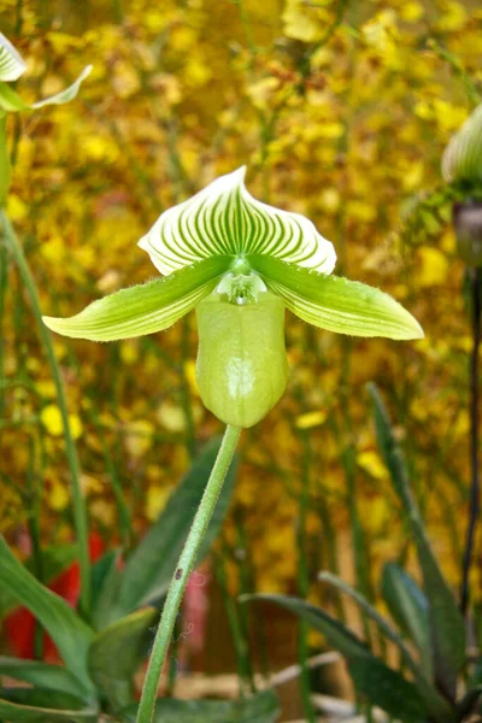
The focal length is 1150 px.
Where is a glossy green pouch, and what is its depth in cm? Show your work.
Pixel: (241, 357)
Opposite edges: (240, 425), (241, 304)
Span in the image = √((241 − 240)² + (425 − 304)²) = 121 px
True span ≈ 3.3 cm
Depth = focal length × true span ÷ span in the image = 1150 × 3.3 ÷ 121 = 31.4 cm
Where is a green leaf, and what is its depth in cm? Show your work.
Pixel: (430, 568)
Opposite edges: (372, 384), (452, 698)
Span in the image = √((452 − 372)² + (698 − 384)²) = 324 px
True span ≈ 12.4 cm
Depth = focal length × true span ÷ span in the image = 1150 × 12.4 ÷ 324 = 44.0 cm
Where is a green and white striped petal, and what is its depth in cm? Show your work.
Pixel: (233, 229)
Opposite edges: (153, 227), (331, 246)
Span in the image = √((331 − 153)² + (246 − 227)²) = 179 px
True span ≈ 4.9 cm
Depth = focal length × true span ÷ span in the image = 1150 × 4.9 ÷ 179 = 31.5 cm
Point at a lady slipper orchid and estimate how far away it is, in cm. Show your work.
Pixel: (240, 297)
Opposite edges: (45, 318), (413, 318)
Span in the image = 413 − 45 = 368 px
True span ≈ 10.2 cm
Depth = focal length × true span ÷ span in the image = 1150 × 10.2 ÷ 368 = 31.9 cm
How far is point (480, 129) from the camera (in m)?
0.40
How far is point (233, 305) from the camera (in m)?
0.32
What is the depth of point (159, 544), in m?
0.44
